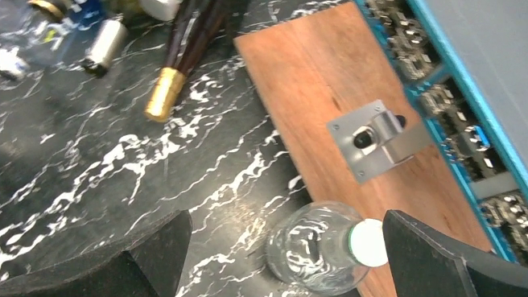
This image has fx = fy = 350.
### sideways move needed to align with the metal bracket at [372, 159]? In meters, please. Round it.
I'd say 0.12 meters to the right.

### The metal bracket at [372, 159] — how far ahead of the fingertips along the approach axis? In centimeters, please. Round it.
Looks like 25 centimeters.

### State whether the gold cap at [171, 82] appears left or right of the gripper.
Left, judging by the image.

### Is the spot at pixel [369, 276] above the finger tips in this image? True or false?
False.

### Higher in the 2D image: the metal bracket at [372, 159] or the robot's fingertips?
In the 2D image, the metal bracket at [372, 159] appears higher than the robot's fingertips.

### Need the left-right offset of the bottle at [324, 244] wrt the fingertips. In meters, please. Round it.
Approximately 0.03 meters to the right.

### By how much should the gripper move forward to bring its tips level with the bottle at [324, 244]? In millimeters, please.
About 65 millimeters along the axis.

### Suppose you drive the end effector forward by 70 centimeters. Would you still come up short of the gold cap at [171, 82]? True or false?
False.

